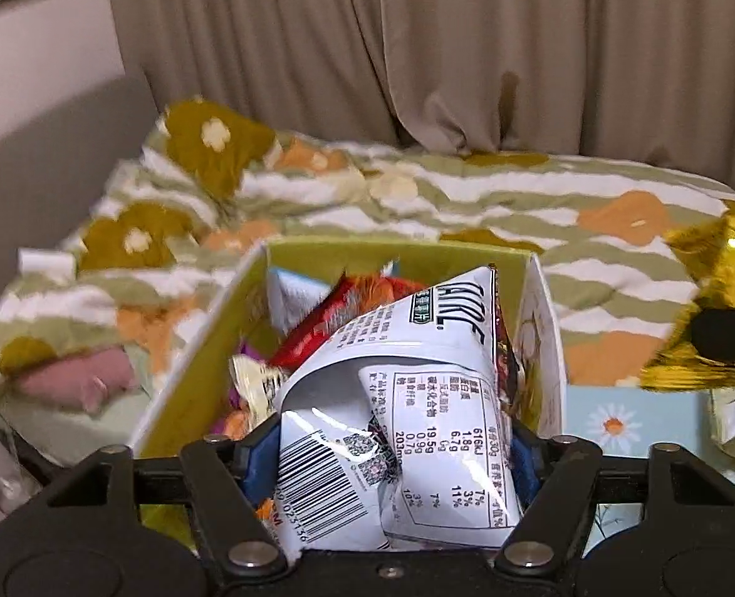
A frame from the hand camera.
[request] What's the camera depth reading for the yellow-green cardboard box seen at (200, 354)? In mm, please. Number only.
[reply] 322
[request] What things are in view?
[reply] Snack bags, box, quilt, curtains, daisy-print surface, gripper
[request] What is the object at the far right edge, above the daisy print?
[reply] It is a shiny gold or yellow packet with a dark patch.
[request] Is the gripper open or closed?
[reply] Partly open, around a snack bag
